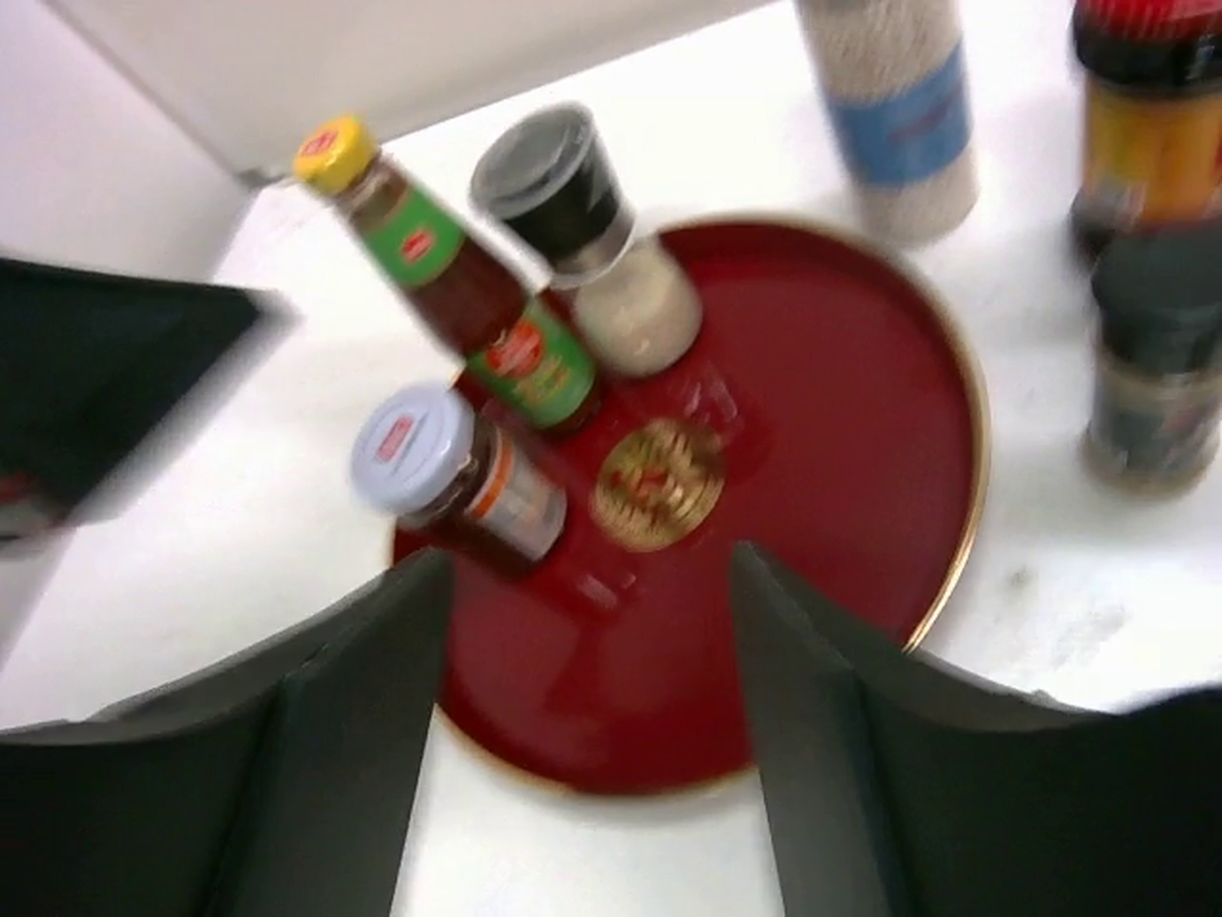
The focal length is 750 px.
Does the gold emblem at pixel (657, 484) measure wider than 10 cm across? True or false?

False.

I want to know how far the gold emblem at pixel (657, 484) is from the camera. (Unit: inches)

14.6 in.

